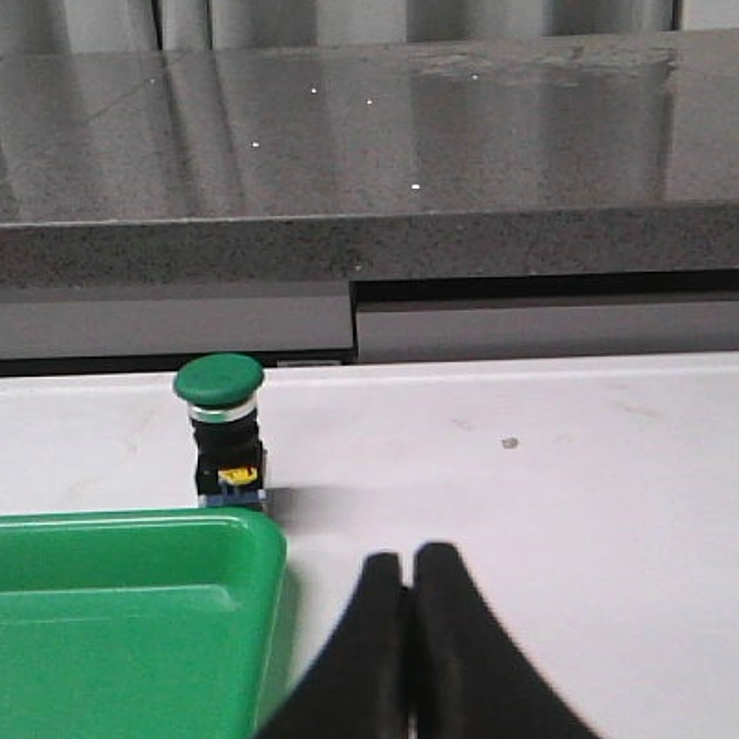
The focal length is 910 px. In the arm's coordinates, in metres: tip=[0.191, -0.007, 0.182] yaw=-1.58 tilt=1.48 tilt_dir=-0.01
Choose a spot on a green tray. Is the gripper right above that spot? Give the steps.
Green tray: pixel (36, 675)
Where the gripper would land: below the image
Gap right in the image: about -0.152 m
Gap up in the image: about 0.171 m
Image right, in the arm's axes = (cos(yaw), sin(yaw)) = (cos(-1.58), sin(-1.58)) = (-0.009, -1.000)
Image up, in the arm's axes = (-sin(yaw), cos(yaw)) = (1.000, -0.009)
Move = gap right * image right + gap up * image up = -0.152 * (-0.009, -1.000) + 0.171 * (1.000, -0.009) = (0.172, 0.150) m
Goal = tip + move = (0.191, -0.007) + (0.172, 0.150) = (0.363, 0.143) m
Distance to move = sqrt(0.172^2 + 0.150^2) = 0.228 m
Lined up (within 0.02 m)? 0.228 >= 0.02, so no
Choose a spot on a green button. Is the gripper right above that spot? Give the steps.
Green button: pixel (220, 379)
Where the gripper would land: below the image
Gap right in the image: about -0.086 m
Gap up in the image: about 0.257 m
Image right, in the arm's axes = (cos(yaw), sin(yaw)) = (cos(-1.58), sin(-1.58)) = (-0.009, -1.000)
Image up, in the arm's axes = (-sin(yaw), cos(yaw)) = (1.000, -0.009)
Move = gap right * image right + gap up * image up = -0.086 * (-0.009, -1.000) + 0.257 * (1.000, -0.009) = (0.258, 0.084) m
Goal = tip + move = (0.191, -0.007) + (0.258, 0.084) = (0.449, 0.077) m
Distance to move = sqrt(0.258^2 + 0.084^2) = 0.271 m
Lined up (within 0.02 m)? 0.271 >= 0.02, so no
